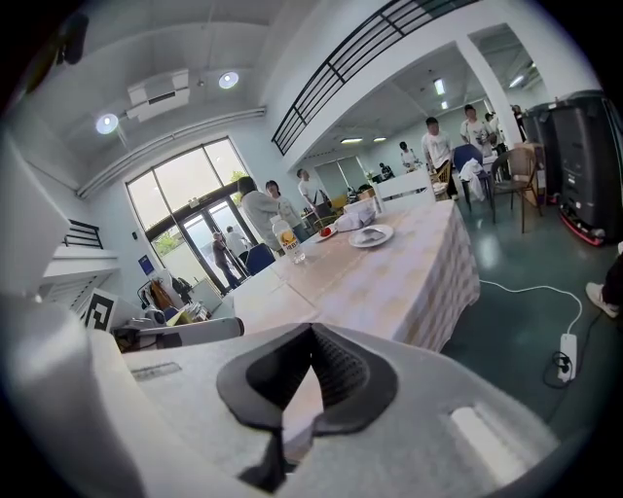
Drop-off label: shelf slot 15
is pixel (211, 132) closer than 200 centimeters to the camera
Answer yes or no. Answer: No.
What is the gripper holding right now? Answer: Nothing
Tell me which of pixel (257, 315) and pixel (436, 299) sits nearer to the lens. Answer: pixel (436, 299)
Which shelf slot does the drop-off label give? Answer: Slot 15
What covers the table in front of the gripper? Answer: A checkered tablecloth
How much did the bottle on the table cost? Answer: I can't tell the bottle's price from the photo.
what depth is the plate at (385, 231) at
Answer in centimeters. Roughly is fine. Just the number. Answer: 38
